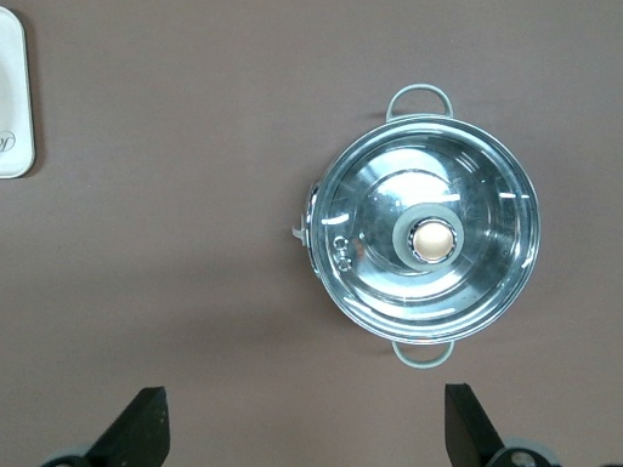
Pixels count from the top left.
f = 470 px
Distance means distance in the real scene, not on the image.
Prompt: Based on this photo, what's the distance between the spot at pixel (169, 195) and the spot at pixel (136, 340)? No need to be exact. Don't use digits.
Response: Twenty-one centimetres.

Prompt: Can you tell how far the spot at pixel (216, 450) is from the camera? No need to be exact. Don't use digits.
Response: Sixty-eight centimetres.

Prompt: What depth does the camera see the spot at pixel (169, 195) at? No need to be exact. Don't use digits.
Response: Sixty-four centimetres.

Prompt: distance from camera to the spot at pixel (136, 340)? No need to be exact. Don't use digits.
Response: Sixty-seven centimetres.

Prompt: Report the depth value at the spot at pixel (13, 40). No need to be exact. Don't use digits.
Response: Sixty-two centimetres.

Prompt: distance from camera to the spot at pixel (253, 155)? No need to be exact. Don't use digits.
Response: Sixty-two centimetres.

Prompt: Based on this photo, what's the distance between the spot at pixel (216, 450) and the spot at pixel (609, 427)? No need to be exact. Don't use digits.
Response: Fifty-five centimetres.

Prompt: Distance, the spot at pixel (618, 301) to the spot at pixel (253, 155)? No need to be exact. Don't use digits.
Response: Fifty-three centimetres.

